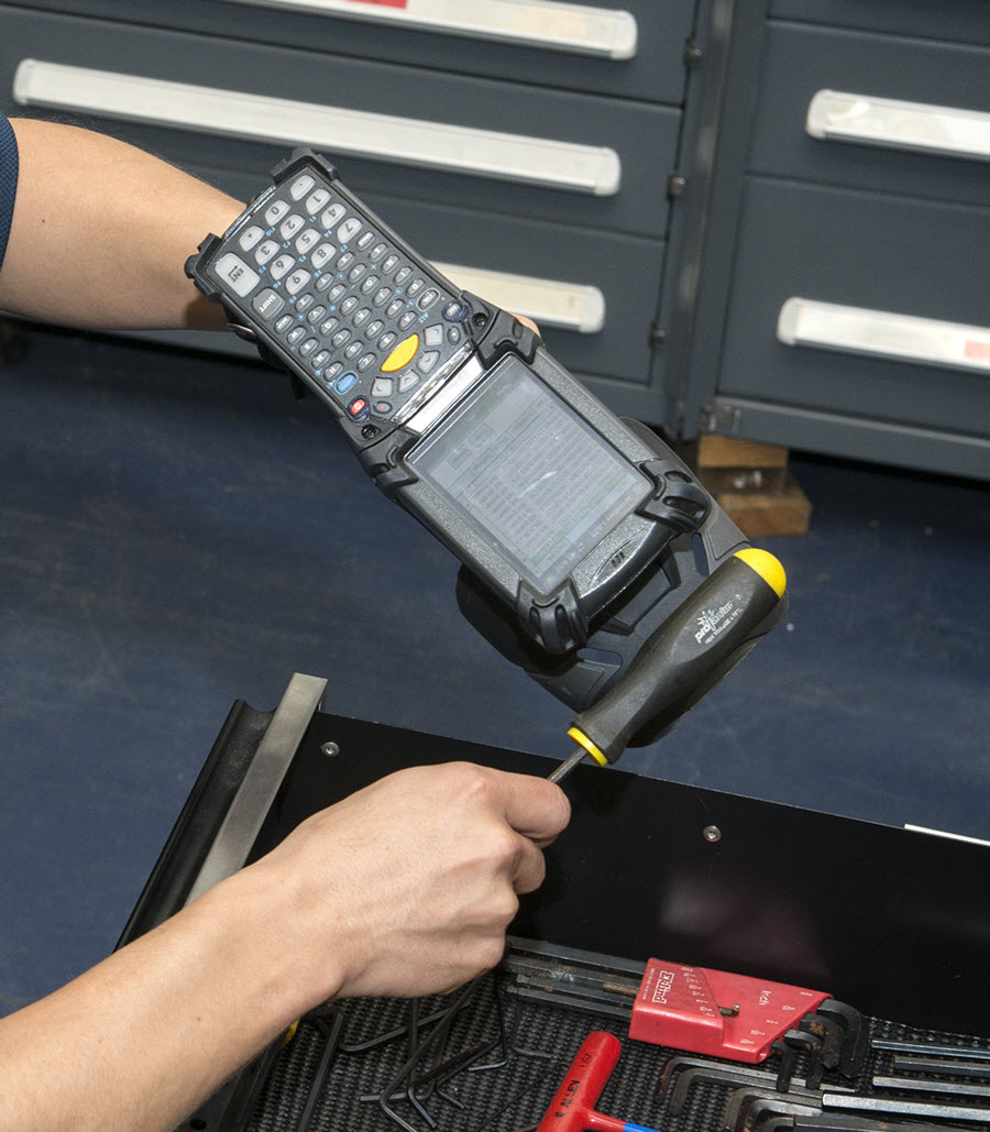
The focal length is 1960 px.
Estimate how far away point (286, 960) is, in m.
0.704
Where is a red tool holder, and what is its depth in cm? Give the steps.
Position in the image: (717, 1011)
Endpoints: (634, 1007), (828, 998)
Apparent size = √((828 - 634)² + (1007 - 998)²) = 194 px
True size ≈ 7.6 cm
Distance = focal length × true size / apparent size = 1960 × 7.6 / 194 = 76.8 cm
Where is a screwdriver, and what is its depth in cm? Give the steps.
Position in the image: (682, 656)
Endpoints: (551, 780), (778, 562)
Apparent size = √((778 - 551)² + (780 - 562)²) = 315 px
True size ≈ 12.3 cm
Distance = focal length × true size / apparent size = 1960 × 12.3 / 315 = 76.5 cm
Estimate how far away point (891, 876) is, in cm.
75.4
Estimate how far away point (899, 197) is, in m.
1.210
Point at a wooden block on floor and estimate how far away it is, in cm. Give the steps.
Position in the image: (759, 499)
Endpoints: (699, 475), (810, 519)
Apparent size = √((810 - 699)² + (519 - 475)²) = 119 px
True size ≈ 8.6 cm
Distance = focal length × true size / apparent size = 1960 × 8.6 / 119 = 141.6 cm
